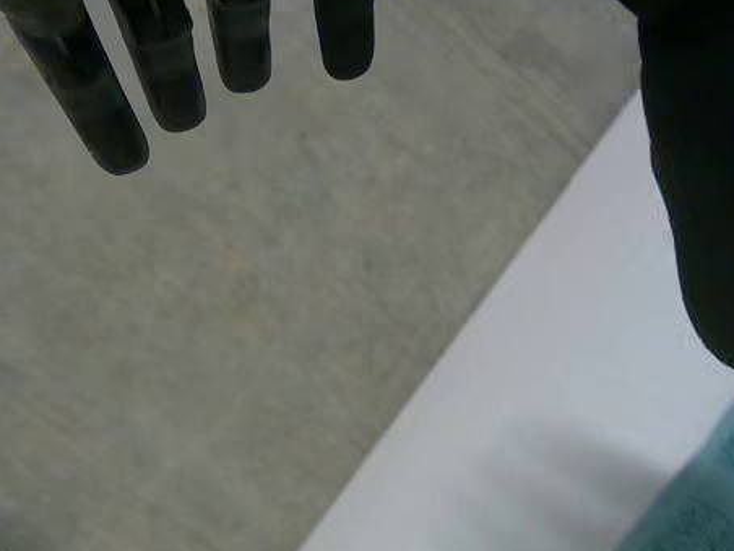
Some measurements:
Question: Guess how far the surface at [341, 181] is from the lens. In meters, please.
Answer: 0.542 meters.

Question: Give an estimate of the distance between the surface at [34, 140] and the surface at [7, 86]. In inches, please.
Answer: 1.7 inches.

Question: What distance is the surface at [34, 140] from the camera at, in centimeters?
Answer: 49.0 centimeters.

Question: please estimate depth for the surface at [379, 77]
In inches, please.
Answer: 21.6 inches.

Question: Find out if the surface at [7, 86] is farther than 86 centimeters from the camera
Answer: No.

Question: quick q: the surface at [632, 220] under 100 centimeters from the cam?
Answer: Yes.

